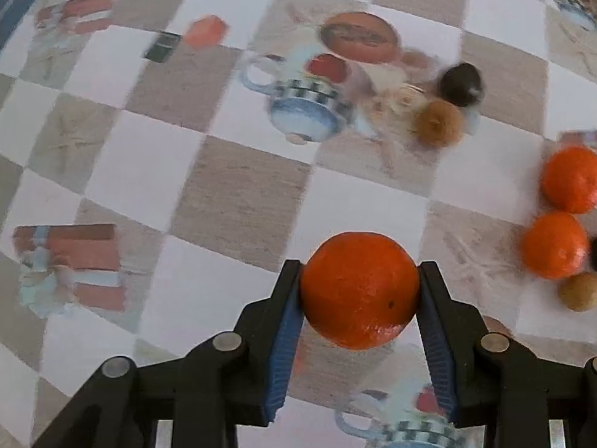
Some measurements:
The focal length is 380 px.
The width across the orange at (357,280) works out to 3 centimetres.
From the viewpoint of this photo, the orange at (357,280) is 10 centimetres away.
